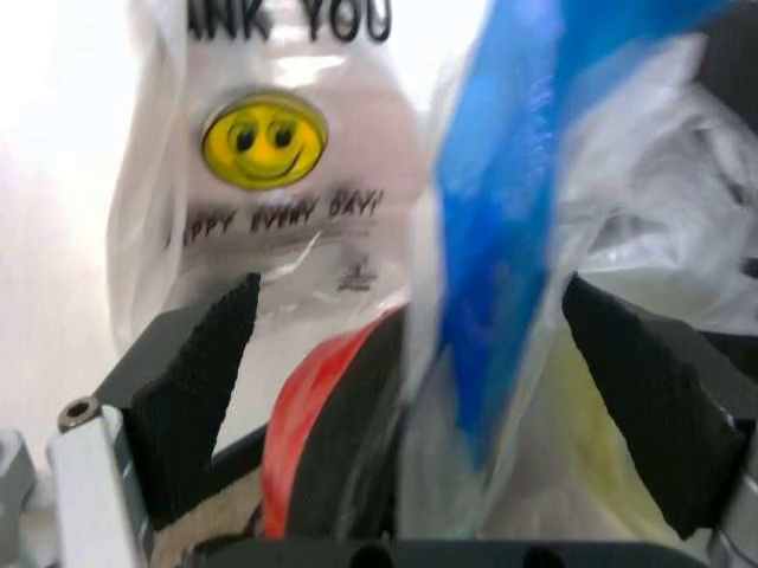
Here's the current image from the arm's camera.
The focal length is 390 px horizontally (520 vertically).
Query: What length does the yellow smiley have? Give it in cm. Just the number.
Result: 10.9
